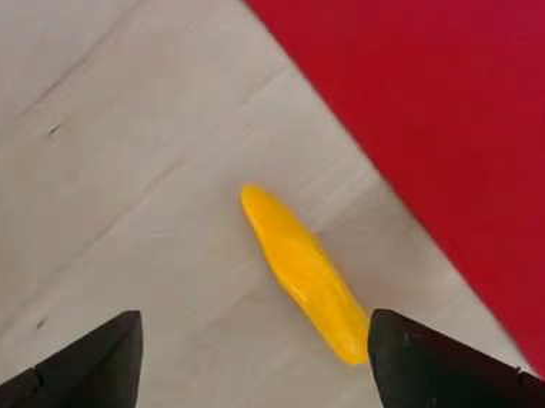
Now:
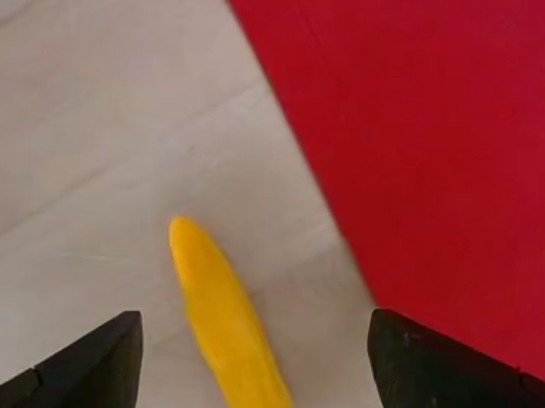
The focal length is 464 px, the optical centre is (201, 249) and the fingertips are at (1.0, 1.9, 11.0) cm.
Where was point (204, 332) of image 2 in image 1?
[285, 272]
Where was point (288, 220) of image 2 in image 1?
[334, 171]
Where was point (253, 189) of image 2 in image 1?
[300, 151]
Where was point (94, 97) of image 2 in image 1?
[160, 106]
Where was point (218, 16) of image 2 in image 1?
[244, 20]
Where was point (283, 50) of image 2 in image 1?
[301, 36]
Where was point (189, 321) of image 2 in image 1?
[270, 266]
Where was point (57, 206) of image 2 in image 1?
[147, 198]
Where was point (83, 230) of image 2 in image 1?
[171, 212]
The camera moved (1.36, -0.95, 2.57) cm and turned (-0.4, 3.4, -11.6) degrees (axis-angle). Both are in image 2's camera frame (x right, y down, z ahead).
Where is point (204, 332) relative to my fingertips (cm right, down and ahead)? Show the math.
Match in image 1: (285, 272)
Lens distortion: small
Corrected for the turn = (285, 272) rotated by (0.4, -3.4, 11.6) degrees = (251, 282)
Parallax in y = 282 - 332 = -50 px
Pixels from centre = 282 - 249 = 33 px
Depth = (focal length * move down - pixels from centre * move ahead) / parallax = (464 * (-0.95) - 33 * 2.57) / (-50) = (-440.8 - 84.81) / (-50) = -525.61 / (-50) = 10.5 cm
Right of the camera = (x - centre x) * depth / focal length = (204 - 201) * 10.5 / 464 = 0.1 cm
Down from the camera = (y - centre y) * depth / focal length = (332 - 249) * 10.5 / 464 = 1.9 cm
Offset = (right, down, depth) - fingertips = (0.1, 1.9, 10.5) - (1.0, 1.9, 11.0) = (-0.9, 0.0, -0.5) cm
Between the fingers? yes
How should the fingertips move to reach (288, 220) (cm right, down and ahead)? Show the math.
Match in image 1: (334, 171)
Lens distortion: small
Corrected for the turn = (334, 171) rotated by (0.4, -3.4, 11.6) degrees = (318, 194)
Parallax in x = 318 - 288 = 30 px
Pixels from centre = 318 - 201 = 117 px
Depth = (focal length * move right - pixels from centre * move ahead) / parallax = (464 * 1.36 - 117 * 2.57) / 30 = (631.04 - 300.69) / 30 = 330.35 / 30 = 11.0 cm
Right of the camera = (x - centre x) * depth / focal length = (288 - 201) * 11.0 / 464 = 2.1 cm
Down from the camera = (y - centre y) * depth / focal length = (220 - 249) * 11.0 / 464 = -0.7 cm
Offset = (right, down, depth) - fingertips = (2.1, -0.7, 11.0) - (1.0, 1.9, 11.0) = (1.1, -2.6, 0.0) cm
Between the fingers? no
